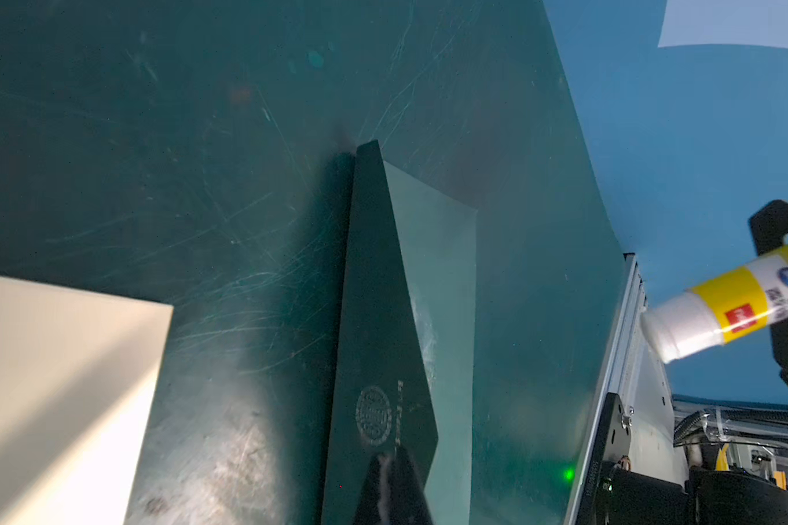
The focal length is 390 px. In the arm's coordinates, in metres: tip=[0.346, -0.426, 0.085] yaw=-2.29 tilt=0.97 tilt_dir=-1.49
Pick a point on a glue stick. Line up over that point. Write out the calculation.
Glue stick: at (725, 304)
Going straight down, the gripper lands at: (254, 402)
Offset right in the picture ≈ 0.145 m
Offset up in the picture ≈ 0.032 m
Picture right, in the arm's axes = (cos(yaw), sin(yaw)) = (cos(-2.29), sin(-2.29)) = (-0.659, -0.752)
Picture up, in the arm's axes = (-sin(yaw), cos(yaw)) = (0.752, -0.659)
Move = offset right × picture right + offset up × picture up = 0.145 × (-0.659, -0.752) + 0.032 × (0.752, -0.659) = (-0.071, -0.130) m
New position = tip + move = (0.346, -0.426) + (-0.071, -0.130) = (0.275, -0.556) m
Length of the move = √((-0.071)² + (-0.130)²) = 0.148 m
Already lined up (within 0.02 m)? 0.148 ≥ 0.02, so no
